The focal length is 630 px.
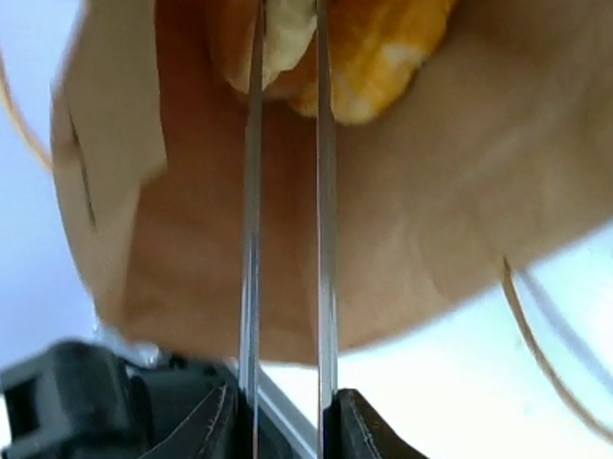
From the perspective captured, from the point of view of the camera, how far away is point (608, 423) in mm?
240

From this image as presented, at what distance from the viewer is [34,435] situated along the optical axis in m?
0.366

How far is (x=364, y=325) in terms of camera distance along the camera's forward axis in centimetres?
33.5

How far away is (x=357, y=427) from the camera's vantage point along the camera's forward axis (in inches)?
4.25

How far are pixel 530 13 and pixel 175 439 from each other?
0.247 metres

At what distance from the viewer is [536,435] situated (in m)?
0.264

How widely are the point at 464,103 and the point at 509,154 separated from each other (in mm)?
36

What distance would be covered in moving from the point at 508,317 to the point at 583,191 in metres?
0.063

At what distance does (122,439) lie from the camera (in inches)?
14.83

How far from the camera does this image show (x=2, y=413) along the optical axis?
0.379 m

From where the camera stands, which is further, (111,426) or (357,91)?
(111,426)

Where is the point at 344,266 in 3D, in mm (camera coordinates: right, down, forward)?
(21, 21, 347)

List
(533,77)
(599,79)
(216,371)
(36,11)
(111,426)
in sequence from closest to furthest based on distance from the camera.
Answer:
(599,79), (533,77), (111,426), (216,371), (36,11)

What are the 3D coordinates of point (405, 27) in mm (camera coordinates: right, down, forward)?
(44, -89, 293)

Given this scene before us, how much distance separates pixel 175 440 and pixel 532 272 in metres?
0.210

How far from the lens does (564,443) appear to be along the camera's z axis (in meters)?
0.254

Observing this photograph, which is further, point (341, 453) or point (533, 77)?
point (533, 77)

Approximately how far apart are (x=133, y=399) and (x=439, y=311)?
211 mm

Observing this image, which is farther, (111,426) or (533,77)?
(111,426)

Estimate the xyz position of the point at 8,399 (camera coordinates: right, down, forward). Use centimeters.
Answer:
(-18.9, 10.7, 38.4)

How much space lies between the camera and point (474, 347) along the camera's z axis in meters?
0.294

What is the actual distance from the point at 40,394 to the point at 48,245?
0.313m

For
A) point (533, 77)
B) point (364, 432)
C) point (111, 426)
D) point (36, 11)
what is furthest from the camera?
point (36, 11)
